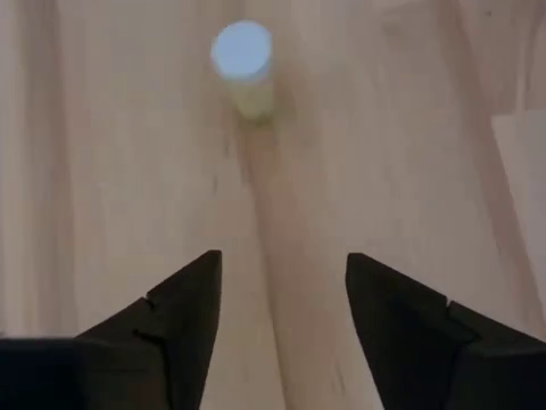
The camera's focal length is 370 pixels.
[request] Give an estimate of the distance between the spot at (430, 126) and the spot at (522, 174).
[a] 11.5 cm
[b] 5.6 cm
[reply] [b]
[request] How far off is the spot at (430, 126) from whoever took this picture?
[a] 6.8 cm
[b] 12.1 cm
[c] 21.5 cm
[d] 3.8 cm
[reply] [c]
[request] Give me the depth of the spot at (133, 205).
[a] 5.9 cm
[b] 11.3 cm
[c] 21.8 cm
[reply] [c]
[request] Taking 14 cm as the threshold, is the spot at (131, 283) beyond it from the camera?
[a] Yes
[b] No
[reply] [a]
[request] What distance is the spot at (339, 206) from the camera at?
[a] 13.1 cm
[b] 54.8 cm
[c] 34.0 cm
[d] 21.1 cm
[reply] [d]
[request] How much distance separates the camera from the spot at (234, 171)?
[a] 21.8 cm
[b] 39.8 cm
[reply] [a]
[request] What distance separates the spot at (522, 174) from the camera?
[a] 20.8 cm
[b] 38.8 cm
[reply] [a]
